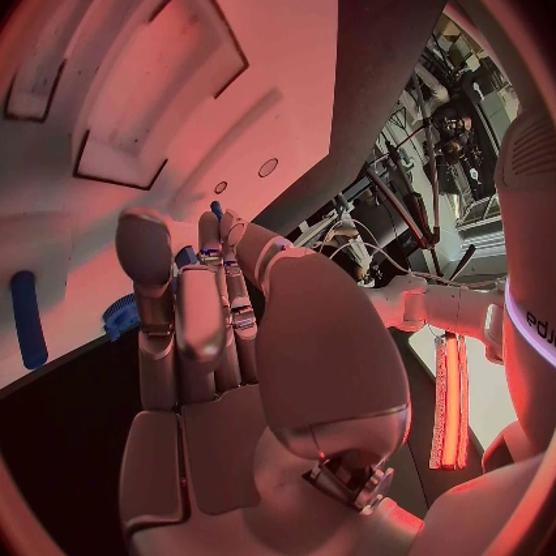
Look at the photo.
Query: Could you estimate how far the spot at (217, 125) is from the camera (centimeters)? Return JSON.
Result: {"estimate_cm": 8.6}
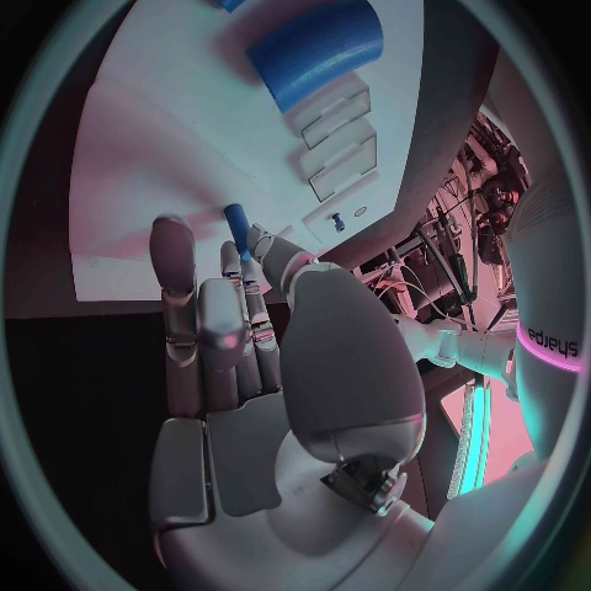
Query: Could you estimate how far the slim blue pin seen at (235, 227) is from the camera (centimeters)? Return JSON.
Result: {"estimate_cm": 12.6}
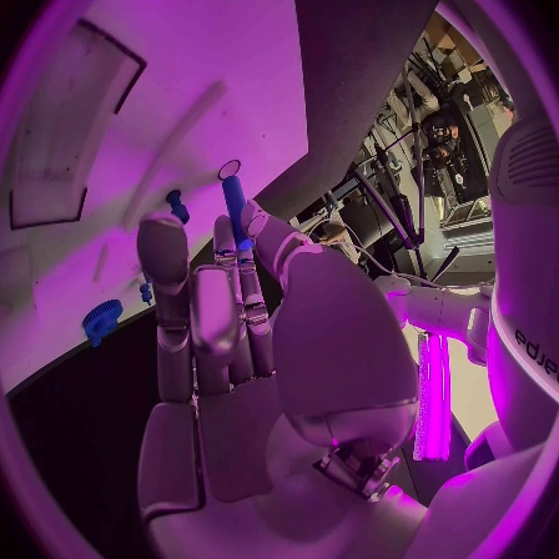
Query: Could you estimate how far the peg seen at (177, 204) is from the camera (centimeters)? Return JSON.
Result: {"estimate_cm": 10.6}
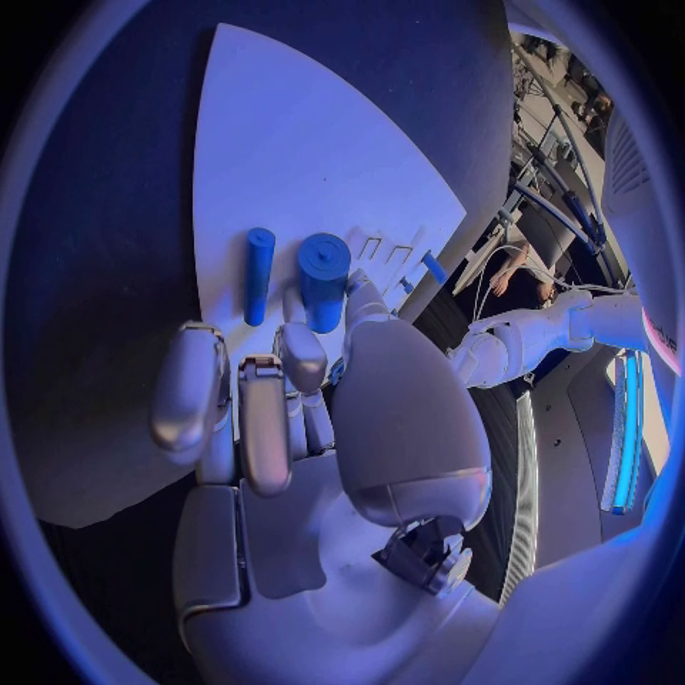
Query: Could you estimate how far the thick blue cylinder seen at (324, 278) is from the camera (centimeters)? Return JSON.
Result: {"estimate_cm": 10.8}
